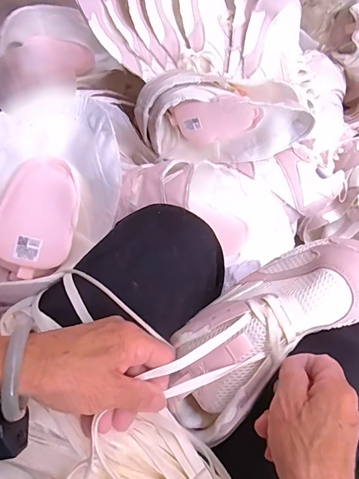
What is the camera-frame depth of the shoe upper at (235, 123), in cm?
53.0
